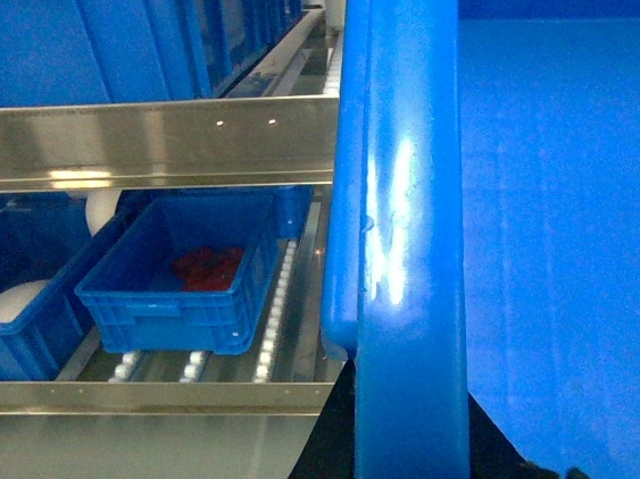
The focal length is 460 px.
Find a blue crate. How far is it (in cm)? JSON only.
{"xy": [141, 309], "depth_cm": 92.2}
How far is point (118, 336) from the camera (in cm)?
97.6
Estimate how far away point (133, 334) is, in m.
0.970
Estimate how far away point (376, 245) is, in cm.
7.1
